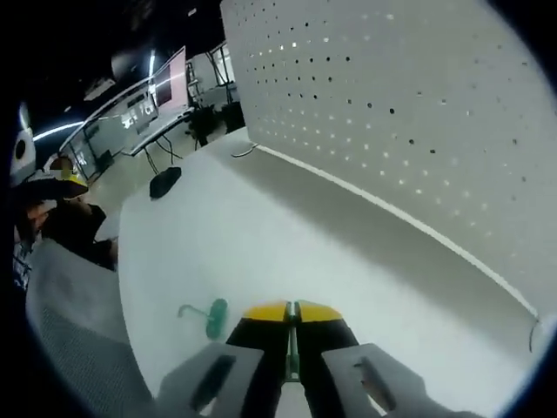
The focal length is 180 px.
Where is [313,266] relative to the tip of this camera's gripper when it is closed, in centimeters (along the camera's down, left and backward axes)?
(-0.2, -1.3, -5.7)

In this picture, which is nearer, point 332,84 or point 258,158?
point 332,84

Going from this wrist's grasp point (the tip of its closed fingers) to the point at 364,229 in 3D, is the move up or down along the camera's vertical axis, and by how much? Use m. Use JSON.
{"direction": "up", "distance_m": 0.037}

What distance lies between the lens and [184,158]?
1.488ft

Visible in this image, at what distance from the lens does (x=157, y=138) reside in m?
0.430

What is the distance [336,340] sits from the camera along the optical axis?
0.202 feet

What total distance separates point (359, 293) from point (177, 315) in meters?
0.194

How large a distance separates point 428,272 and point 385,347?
94 millimetres

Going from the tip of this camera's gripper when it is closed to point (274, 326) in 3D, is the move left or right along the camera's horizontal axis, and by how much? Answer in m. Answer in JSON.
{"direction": "left", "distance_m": 0.019}

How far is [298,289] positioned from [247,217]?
12.4cm

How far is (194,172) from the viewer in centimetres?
37.4

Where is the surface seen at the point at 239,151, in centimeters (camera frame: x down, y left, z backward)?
(-14.5, 11.9, -40.2)

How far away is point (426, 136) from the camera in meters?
0.127

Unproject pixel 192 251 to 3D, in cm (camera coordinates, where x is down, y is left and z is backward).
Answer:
(5.0, 13.0, -21.7)

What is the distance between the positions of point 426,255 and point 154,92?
106.3 cm

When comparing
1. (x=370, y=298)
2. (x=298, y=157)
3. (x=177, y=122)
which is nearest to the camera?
(x=370, y=298)

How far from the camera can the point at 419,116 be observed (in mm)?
121

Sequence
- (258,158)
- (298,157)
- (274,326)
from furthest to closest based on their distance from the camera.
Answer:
1. (258,158)
2. (298,157)
3. (274,326)

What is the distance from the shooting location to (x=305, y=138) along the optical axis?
0.265 m

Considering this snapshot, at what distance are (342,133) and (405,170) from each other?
0.292 ft

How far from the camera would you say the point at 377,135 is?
172mm

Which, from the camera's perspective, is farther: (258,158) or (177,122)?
(177,122)

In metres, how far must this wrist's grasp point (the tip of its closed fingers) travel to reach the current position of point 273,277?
0.062

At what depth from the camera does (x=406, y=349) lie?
105 mm

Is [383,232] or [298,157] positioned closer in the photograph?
[383,232]

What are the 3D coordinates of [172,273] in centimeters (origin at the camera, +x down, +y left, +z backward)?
(7.7, 15.3, -19.5)

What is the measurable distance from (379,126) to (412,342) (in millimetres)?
216
